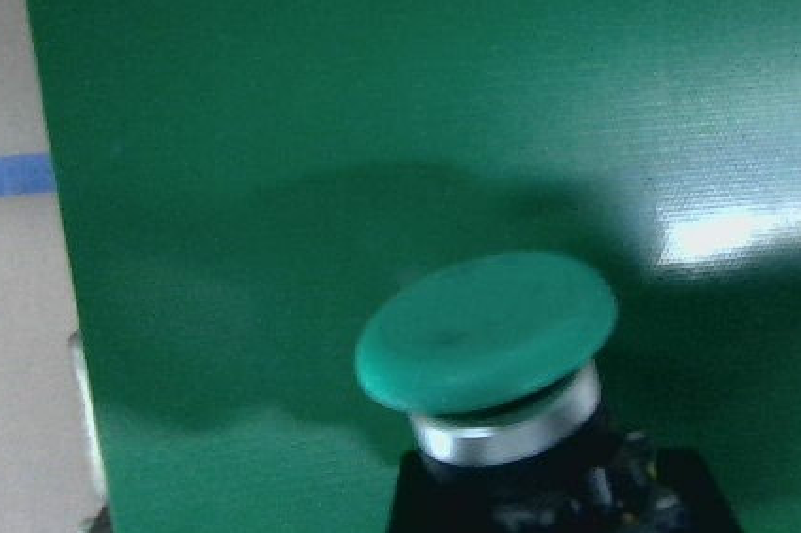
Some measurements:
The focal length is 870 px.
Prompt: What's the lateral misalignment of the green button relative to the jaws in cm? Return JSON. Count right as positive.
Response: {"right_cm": -1.5}

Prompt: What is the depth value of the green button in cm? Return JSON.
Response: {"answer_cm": 14.1}

